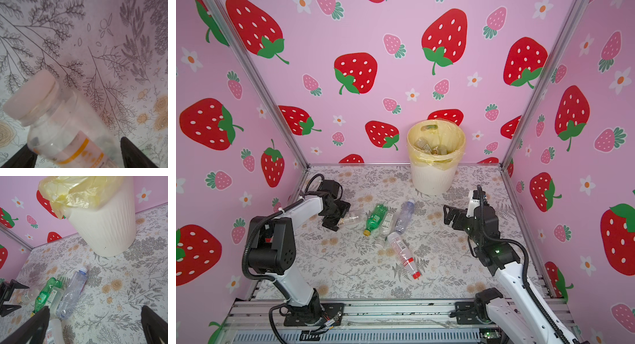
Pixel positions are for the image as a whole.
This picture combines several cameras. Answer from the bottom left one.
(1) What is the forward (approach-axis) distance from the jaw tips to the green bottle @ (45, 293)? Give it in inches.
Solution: ~8.7 inches
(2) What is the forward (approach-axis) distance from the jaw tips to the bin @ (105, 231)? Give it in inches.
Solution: ~9.2 inches
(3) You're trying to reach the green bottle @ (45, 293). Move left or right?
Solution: left
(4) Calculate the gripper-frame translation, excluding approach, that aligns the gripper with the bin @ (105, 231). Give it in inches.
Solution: 1.3 inches right, then 1.0 inches up
